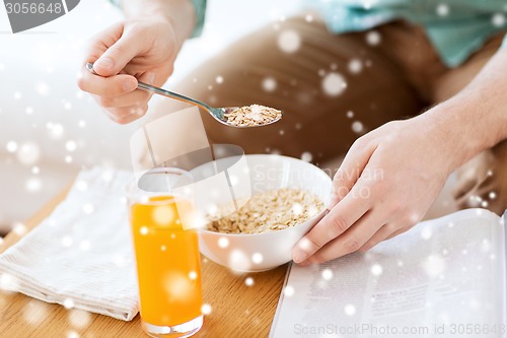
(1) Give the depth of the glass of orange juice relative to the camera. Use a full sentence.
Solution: The glass of orange juice appears at a camera distance of 841 millimetres.
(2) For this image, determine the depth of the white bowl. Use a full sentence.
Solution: In this image, the depth of the white bowl is roughly 910 millimetres.
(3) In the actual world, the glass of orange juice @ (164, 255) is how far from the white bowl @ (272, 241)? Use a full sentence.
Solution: The glass of orange juice @ (164, 255) and the white bowl @ (272, 241) sit about 116 millimetres from each other.
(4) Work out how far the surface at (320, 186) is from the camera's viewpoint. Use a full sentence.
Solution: Seen from the camera, the surface at (320, 186) lies at a depth of 1000 millimetres.
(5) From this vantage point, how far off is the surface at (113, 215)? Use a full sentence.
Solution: From the lens, the surface at (113, 215) is about 1078 millimetres away.
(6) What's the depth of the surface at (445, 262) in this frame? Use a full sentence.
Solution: The range from the camera to the surface at (445, 262) is 946 millimetres.
